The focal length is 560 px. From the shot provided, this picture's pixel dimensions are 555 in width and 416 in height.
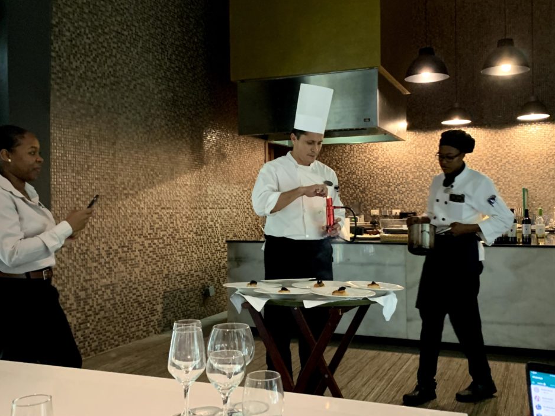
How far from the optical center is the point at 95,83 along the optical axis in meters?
4.25

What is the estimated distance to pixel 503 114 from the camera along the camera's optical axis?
22.3ft

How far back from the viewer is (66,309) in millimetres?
3932

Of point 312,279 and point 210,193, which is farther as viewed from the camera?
point 210,193

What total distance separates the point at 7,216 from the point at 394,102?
13.1ft

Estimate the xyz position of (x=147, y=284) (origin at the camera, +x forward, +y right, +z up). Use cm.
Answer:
(479, -109, -64)

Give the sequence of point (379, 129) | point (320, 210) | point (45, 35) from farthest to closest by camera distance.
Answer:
point (379, 129) → point (45, 35) → point (320, 210)

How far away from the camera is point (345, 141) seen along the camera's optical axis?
595cm

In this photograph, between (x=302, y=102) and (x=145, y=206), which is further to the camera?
(x=145, y=206)

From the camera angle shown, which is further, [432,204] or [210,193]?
[210,193]

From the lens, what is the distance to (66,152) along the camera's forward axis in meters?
3.97

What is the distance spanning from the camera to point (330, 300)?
222cm

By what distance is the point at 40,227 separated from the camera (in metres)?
2.49

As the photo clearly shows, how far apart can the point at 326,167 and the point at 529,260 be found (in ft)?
6.18

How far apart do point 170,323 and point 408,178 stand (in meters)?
3.66

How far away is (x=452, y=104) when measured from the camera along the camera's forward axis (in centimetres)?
698

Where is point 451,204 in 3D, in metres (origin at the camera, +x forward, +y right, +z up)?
(3.24, 1.01, 0.02)

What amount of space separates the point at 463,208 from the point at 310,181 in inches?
36.1

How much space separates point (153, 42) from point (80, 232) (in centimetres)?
183

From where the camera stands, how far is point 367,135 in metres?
5.45

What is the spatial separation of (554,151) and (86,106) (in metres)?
5.26

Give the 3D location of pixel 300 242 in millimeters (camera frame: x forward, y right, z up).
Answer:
(2945, 122, -183)

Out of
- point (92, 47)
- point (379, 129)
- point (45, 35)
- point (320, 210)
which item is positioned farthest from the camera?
point (379, 129)
